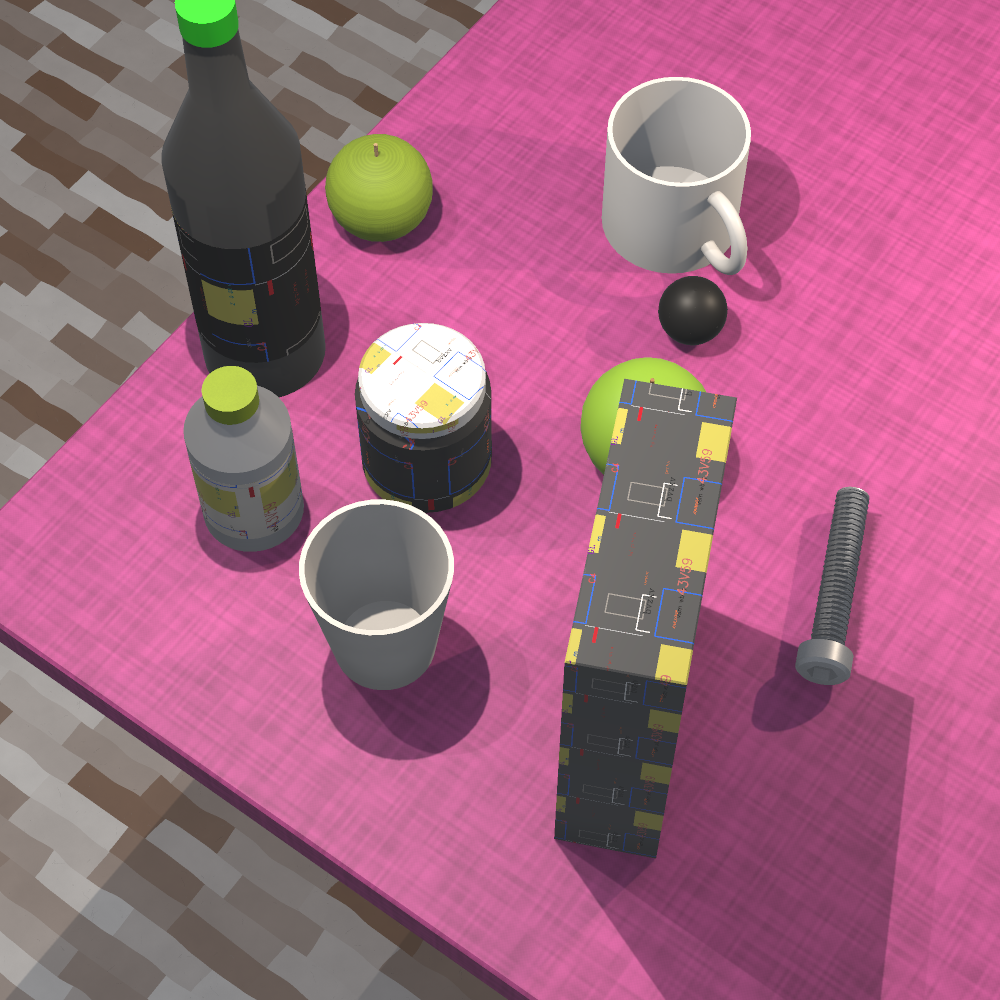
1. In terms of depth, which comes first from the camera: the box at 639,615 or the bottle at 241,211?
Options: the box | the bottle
the box
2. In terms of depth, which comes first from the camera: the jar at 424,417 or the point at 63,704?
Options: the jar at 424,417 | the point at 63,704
the jar at 424,417
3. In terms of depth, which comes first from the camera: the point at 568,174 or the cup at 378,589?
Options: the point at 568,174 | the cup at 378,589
the cup at 378,589
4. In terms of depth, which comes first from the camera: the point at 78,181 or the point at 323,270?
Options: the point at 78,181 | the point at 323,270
the point at 323,270
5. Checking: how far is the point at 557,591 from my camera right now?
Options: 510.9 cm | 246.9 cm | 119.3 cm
119.3 cm
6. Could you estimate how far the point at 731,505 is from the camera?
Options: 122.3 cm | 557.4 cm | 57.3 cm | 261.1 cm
122.3 cm
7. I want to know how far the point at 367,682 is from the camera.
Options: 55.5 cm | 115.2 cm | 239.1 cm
115.2 cm
